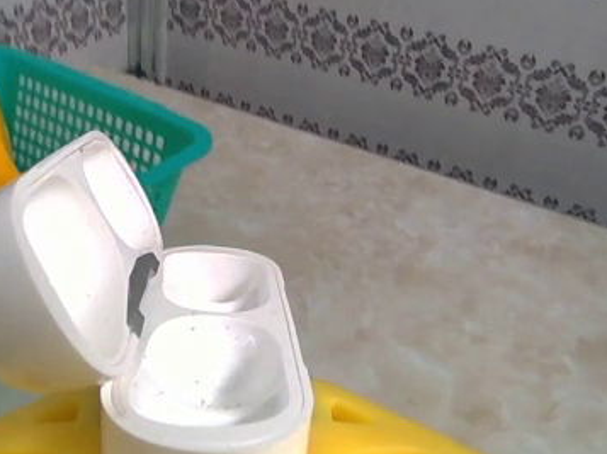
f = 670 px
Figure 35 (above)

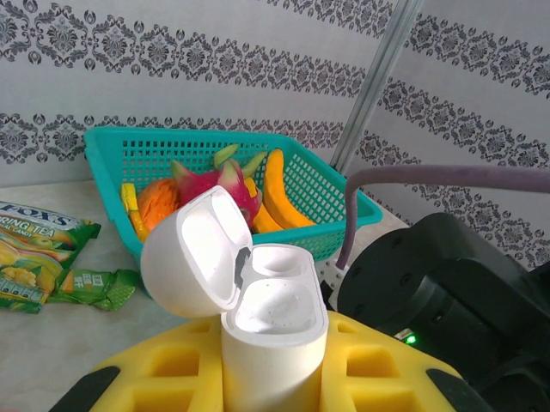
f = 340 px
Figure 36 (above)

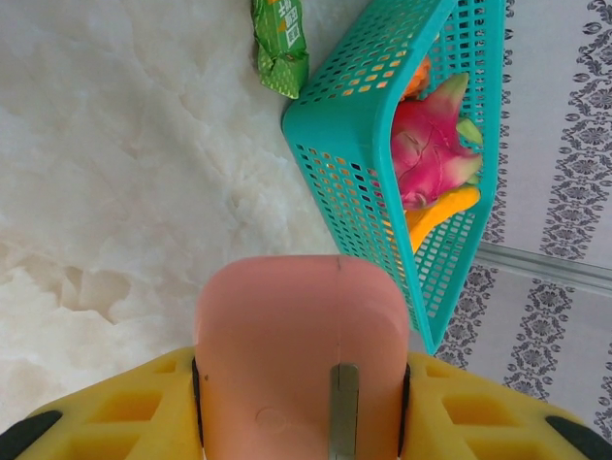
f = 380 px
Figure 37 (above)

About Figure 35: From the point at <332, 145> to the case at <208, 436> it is 25.0 inches.
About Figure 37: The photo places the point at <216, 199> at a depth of 10.2 inches.
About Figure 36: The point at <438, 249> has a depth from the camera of 5.3 inches.
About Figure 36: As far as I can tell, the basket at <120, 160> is 18.6 inches from the camera.
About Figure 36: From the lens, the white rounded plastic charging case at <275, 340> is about 2.4 inches away.
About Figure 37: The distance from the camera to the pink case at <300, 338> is 2.7 inches.
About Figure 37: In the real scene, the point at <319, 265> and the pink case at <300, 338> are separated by 0.6 inches, point to point.
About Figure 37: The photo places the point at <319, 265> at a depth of 3.0 inches.
